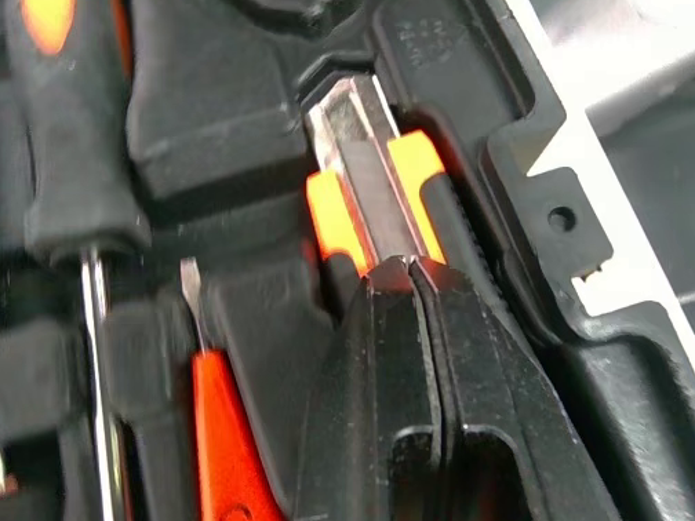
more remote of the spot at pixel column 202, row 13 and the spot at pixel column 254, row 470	the spot at pixel column 202, row 13
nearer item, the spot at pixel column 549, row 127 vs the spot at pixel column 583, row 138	the spot at pixel column 549, row 127
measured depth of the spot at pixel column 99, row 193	11.0 cm
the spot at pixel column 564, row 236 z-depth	9.5 cm
